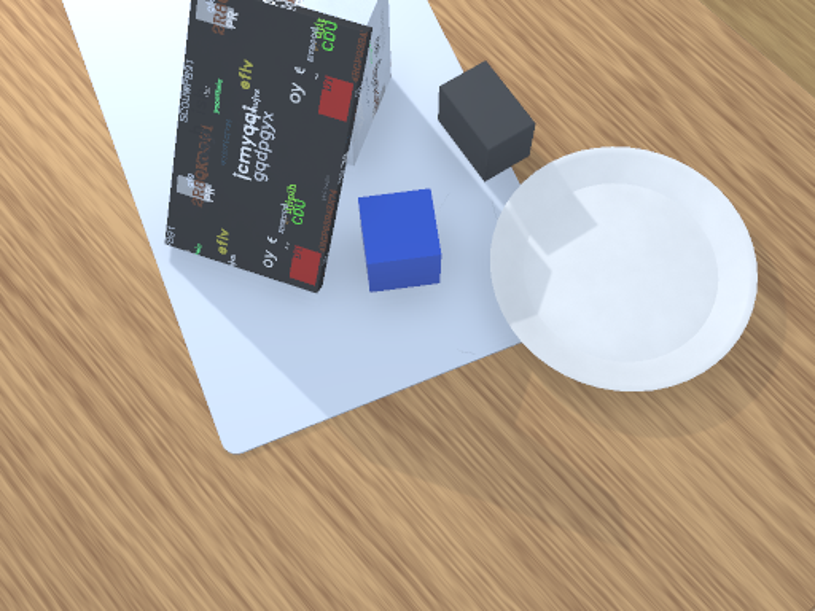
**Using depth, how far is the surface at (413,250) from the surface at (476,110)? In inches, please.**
5.1 inches

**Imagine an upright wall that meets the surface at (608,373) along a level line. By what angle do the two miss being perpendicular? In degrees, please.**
26°

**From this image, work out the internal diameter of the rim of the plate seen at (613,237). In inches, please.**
7.8 inches

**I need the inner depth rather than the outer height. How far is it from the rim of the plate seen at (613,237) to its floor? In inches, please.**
0.5 inches

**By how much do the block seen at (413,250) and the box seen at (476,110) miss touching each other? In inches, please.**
2.2 inches

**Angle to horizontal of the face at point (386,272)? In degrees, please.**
90°

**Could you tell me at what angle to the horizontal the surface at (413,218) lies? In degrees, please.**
0°

